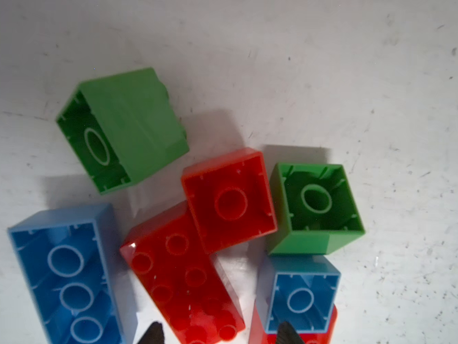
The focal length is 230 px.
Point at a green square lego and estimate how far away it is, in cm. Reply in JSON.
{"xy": [122, 130], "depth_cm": 7.4}
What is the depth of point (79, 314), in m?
0.100
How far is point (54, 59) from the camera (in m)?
0.091
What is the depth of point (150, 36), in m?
0.092
